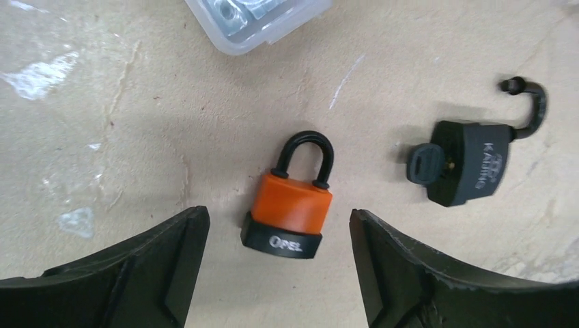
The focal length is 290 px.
Turn the image a quarter turn counterclockwise. Which of the orange-bodied padlock at <286, 215> or the black padlock at <457, 164> would then be further right? the orange-bodied padlock
If a printer prints this photo starting from its top edge, which of the orange-bodied padlock at <286, 215> or the black padlock at <457, 164> gets printed first? the black padlock
Drag the black padlock at <457, 164> horizontally toward the nearest side edge of the frame. Which of its sides is at the front, left or right? right
To approach the orange-bodied padlock at <286, 215> from the side away from the black padlock at <457, 164>, do I come in from the right or left, in the camera view? left
